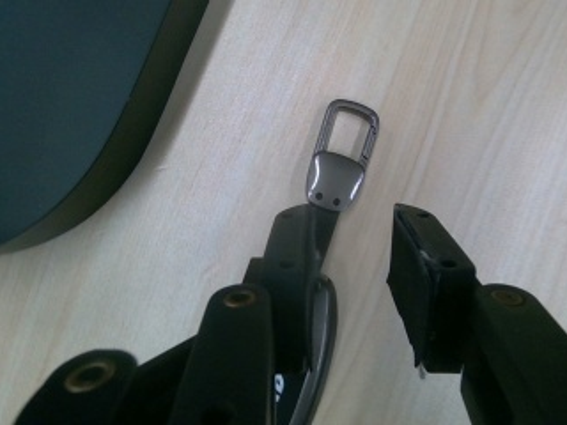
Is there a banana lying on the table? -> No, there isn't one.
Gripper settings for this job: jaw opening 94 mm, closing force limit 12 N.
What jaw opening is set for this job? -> 94 mm
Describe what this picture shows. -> A black two-fingered gripper reaches over a light wood-grain surface where a grey metal clip on a dark strap lies, with part of a dark, round-cornered object at the upper left.
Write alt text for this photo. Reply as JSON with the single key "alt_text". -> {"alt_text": "Black gripper jaws above a pale wood-grain surface, near a grey metal clip attached to a dark strap"}
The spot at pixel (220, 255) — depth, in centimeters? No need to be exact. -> 15 cm
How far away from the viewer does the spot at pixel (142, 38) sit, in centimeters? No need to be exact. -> 15 cm
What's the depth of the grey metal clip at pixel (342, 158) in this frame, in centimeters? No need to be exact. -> 14 cm
